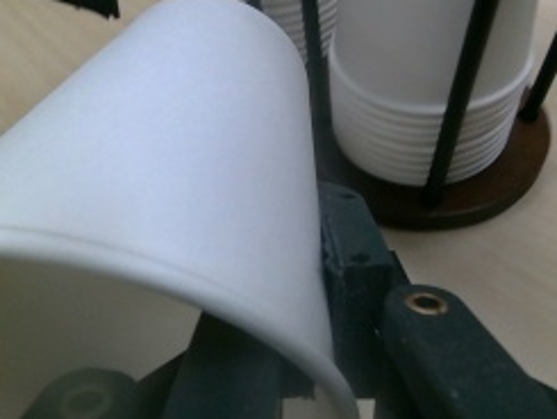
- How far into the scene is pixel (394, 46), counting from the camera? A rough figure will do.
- about 16 cm
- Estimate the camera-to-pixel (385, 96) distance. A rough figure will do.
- about 18 cm
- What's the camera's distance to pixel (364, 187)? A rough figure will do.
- about 21 cm
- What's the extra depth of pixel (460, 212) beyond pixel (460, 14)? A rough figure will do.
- about 5 cm
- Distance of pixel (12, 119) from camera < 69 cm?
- yes
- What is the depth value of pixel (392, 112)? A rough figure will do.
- about 18 cm
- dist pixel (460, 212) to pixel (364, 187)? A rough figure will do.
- about 4 cm
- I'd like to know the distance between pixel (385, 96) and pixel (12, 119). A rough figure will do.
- about 22 cm
